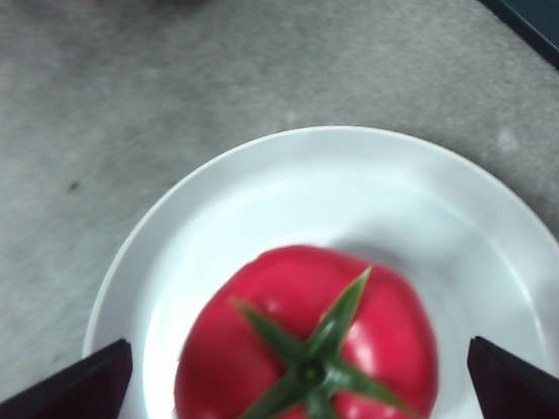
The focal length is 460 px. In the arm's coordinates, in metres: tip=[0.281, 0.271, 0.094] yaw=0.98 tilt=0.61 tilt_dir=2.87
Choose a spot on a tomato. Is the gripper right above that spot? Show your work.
Tomato: at (282, 407)
Going straight down, the gripper lands at: (303, 352)
Offset right in the picture ≈ -0.004 m
Offset up in the picture ≈ -0.014 m
Picture right, in the arm's axes = (cos(yaw), sin(yaw)) = (cos(0.98), sin(0.98)) = (0.557, 0.830)
Picture up, in the arm's axes = (-sin(yaw), cos(yaw)) = (-0.830, 0.557)
Move = offset right · picture right + offset up · picture up = -0.004 · (0.557, 0.830) + (-0.014) · (-0.830, 0.557) = (0.009, -0.011) m
Target = tip + move = (0.281, 0.271) + (0.009, -0.011) = (0.290, 0.260) m
Length of the move = √(0.009² + (-0.011)²) = 0.014 m
Lined up (within 0.02 m)? 0.014 < 0.02, so yes
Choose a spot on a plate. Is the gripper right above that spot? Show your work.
Plate: at (387, 197)
Going straight down, the gripper lands at: (303, 352)
Offset right in the picture ≈ 0.022 m
Offset up in the picture ≈ 0.058 m
Picture right, in the arm's axes = (cos(yaw), sin(yaw)) = (cos(0.98), sin(0.98)) = (0.557, 0.830)
Picture up, in the arm's axes = (-sin(yaw), cos(yaw)) = (-0.830, 0.557)
Move = offset right · picture right + offset up · picture up = 0.022 · (0.557, 0.830) + 0.058 · (-0.830, 0.557) = (-0.036, 0.051) m
Target = tip + move = (0.281, 0.271) + (-0.036, 0.051) = (0.245, 0.322) m
Length of the move = √((-0.036)² + 0.051²) = 0.062 m
Lined up (within 0.02 m)? 0.062 ≥ 0.02, so no
